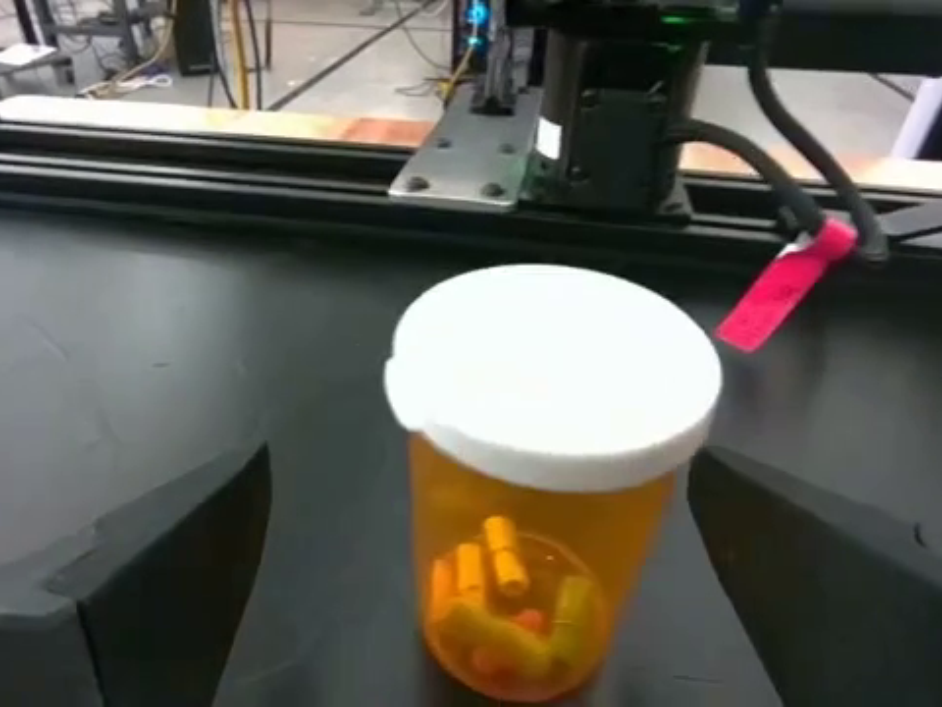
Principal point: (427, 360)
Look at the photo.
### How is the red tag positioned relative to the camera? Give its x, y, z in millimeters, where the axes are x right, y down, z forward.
(112, -27, 192)

